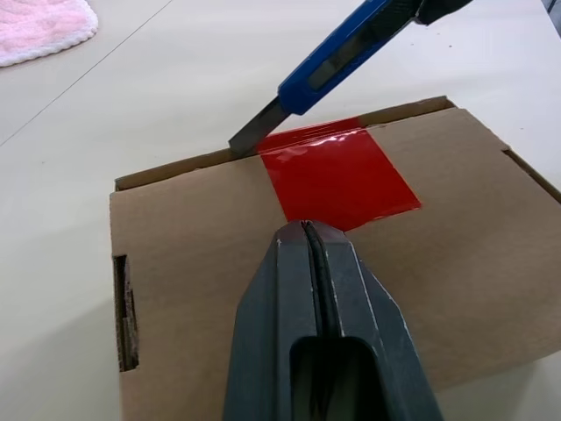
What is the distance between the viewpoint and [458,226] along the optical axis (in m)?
0.11

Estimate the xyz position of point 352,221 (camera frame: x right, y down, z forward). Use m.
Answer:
(0.024, 0.003, 0.114)

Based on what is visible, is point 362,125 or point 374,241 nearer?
point 374,241

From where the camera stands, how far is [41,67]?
30.5 centimetres

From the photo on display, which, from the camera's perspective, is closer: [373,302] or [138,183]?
[373,302]

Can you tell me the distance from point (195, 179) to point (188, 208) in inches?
0.55

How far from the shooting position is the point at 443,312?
3.66 inches

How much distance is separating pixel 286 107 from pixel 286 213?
0.04 metres

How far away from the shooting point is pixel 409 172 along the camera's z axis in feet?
0.42

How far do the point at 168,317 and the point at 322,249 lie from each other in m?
0.05

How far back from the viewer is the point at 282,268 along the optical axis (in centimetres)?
6.7

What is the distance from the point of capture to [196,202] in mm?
119

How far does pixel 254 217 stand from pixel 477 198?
77 mm

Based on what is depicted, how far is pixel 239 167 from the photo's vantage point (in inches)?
5.13

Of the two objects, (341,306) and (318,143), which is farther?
(318,143)

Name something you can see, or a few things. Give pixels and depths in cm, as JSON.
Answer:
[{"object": "red tape", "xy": [337, 174], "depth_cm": 12.8}, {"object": "blue cutter", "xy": [351, 48], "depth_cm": 11.0}]

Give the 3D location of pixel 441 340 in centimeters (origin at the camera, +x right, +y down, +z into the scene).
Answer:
(4.2, 3.3, 8.9)

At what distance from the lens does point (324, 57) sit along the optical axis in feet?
0.37
